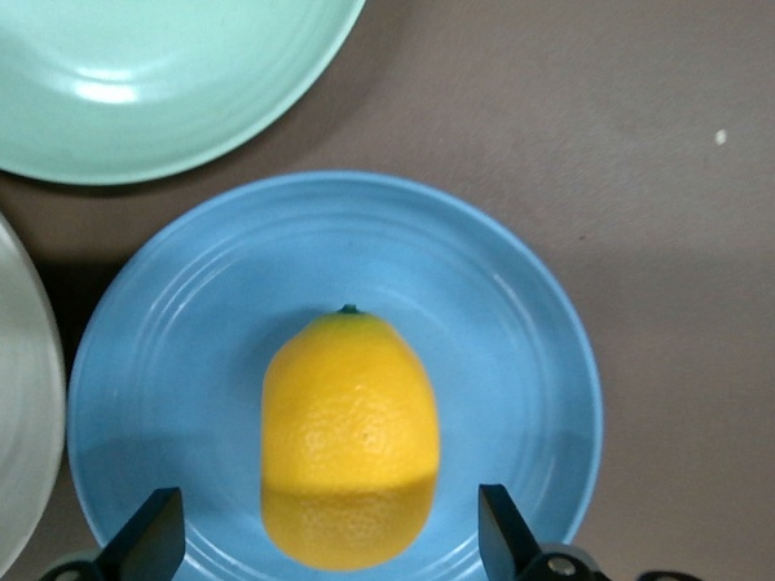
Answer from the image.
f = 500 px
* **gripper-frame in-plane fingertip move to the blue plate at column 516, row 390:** 0.071 m to the right and 0.025 m up
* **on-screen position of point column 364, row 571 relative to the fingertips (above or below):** below
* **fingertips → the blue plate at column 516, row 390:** 0.084 m
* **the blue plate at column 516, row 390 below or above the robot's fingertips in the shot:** above
